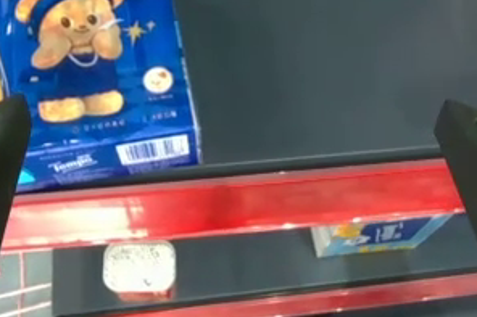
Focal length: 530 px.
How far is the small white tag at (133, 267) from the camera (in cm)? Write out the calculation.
Physical size ≈ 8.2 cm
Edge pixels: (103, 267), (174, 267)
Apparent size = 174 − 103 = 71 px
Depth = focal length × physical size / apparent size = 530 × 8.2 / 71 = 61.2 cm
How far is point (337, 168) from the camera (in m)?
0.308
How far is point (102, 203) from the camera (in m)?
0.306
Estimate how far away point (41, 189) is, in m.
0.302
